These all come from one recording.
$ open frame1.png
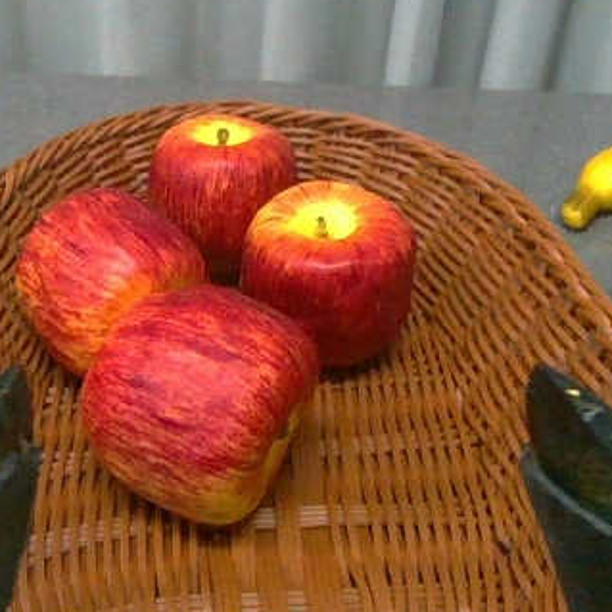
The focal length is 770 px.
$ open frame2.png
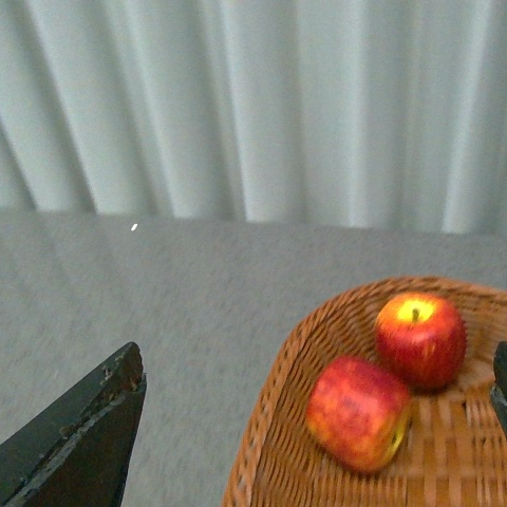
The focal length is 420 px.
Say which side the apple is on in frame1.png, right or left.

left

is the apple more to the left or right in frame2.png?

right

